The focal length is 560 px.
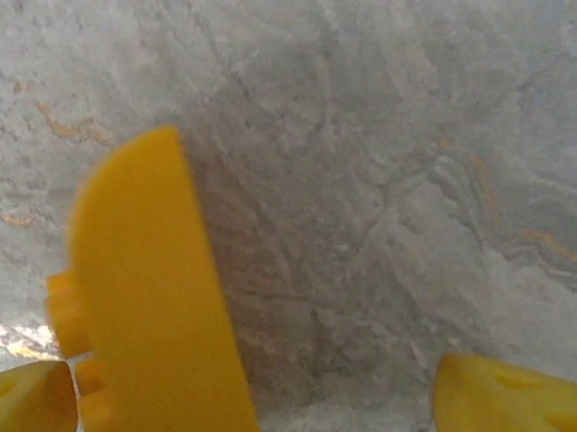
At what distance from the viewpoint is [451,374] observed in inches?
3.61

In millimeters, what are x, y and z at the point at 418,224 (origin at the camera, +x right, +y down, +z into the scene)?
(24, 1, 107)

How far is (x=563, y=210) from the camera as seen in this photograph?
0.11m

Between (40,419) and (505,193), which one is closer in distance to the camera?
(40,419)

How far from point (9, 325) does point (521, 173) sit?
104 millimetres

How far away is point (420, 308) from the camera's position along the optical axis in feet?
0.36

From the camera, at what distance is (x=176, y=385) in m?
0.08

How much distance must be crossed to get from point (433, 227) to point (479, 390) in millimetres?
34

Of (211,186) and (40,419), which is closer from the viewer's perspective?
(40,419)

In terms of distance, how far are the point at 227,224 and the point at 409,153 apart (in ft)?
0.12

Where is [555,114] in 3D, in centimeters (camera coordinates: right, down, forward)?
(4.9, -1.9, 10.3)

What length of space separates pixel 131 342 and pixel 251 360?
3.7 centimetres

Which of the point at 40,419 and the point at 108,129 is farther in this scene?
the point at 108,129

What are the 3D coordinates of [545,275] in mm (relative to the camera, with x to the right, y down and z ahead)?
(48, 11, 109)

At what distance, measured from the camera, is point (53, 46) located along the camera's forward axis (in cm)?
10.0

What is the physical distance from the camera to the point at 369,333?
0.363ft

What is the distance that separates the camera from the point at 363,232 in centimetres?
10.7

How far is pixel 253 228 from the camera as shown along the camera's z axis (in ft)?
0.35

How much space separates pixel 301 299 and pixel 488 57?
0.187 ft

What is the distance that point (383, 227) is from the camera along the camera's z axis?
0.351ft
